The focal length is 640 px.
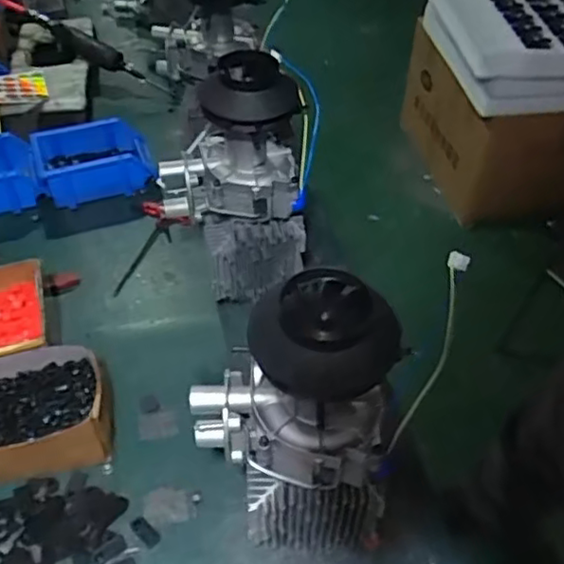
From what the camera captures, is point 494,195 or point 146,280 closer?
point 146,280

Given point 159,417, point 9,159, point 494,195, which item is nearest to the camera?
point 159,417

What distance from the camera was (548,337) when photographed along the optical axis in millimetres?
1589

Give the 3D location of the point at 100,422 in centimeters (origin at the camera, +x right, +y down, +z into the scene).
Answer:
(-19.3, 14.9, 67.3)

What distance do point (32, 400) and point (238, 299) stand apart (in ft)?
0.92

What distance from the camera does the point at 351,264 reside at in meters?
2.06

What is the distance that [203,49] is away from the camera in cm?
92.4

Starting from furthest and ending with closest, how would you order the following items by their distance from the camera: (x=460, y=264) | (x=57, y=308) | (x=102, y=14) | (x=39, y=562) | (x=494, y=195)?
1. (x=494, y=195)
2. (x=102, y=14)
3. (x=57, y=308)
4. (x=39, y=562)
5. (x=460, y=264)

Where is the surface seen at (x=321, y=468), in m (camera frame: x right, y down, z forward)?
(0.031, 0.144, 0.493)

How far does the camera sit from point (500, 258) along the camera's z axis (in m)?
1.95

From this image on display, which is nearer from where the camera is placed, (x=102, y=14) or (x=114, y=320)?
(x=114, y=320)

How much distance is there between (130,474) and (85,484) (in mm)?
48

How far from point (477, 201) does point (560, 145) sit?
0.28 meters

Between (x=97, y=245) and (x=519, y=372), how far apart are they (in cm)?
109.4

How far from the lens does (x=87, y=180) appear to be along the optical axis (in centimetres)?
100.3

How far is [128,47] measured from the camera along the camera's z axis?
1383 mm

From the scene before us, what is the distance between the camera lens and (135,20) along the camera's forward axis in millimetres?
1463

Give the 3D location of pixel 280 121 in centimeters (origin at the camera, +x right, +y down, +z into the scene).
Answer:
(-0.2, -17.0, 67.3)

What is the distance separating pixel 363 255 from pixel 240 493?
1.43 m

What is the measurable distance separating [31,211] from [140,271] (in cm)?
23.1

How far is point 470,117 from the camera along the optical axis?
190.2 cm

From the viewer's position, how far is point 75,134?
1048mm

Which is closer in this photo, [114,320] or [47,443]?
[47,443]
